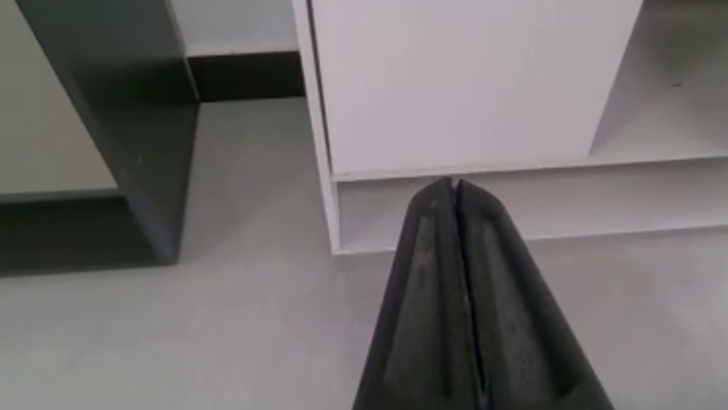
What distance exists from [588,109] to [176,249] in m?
0.395

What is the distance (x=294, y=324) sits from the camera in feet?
1.930

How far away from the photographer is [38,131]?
479mm

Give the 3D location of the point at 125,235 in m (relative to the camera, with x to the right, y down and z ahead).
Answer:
(-0.221, 0.029, 0.612)

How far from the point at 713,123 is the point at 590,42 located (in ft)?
0.629

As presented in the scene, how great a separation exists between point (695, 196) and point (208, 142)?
1.680ft

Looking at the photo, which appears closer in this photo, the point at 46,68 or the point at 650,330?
the point at 46,68

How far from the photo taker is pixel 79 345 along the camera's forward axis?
1.914 feet

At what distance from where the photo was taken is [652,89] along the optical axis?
1.893 feet

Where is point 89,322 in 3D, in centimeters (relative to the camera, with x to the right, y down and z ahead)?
(-24.8, 10.7, 59.5)

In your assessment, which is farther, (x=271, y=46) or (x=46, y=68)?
(x=271, y=46)

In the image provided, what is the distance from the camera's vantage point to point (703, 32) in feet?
2.021

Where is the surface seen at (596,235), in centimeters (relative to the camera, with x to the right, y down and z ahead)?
(22.6, 2.9, 60.9)

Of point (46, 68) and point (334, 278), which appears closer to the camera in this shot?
point (46, 68)

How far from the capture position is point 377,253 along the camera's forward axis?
0.630 meters

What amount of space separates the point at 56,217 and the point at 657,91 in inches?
22.57

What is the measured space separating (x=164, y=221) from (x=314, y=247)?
0.462ft

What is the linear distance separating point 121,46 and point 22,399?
1.017ft

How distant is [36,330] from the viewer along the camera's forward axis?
23.36 inches

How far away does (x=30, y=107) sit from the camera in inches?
18.17

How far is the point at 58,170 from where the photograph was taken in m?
0.511
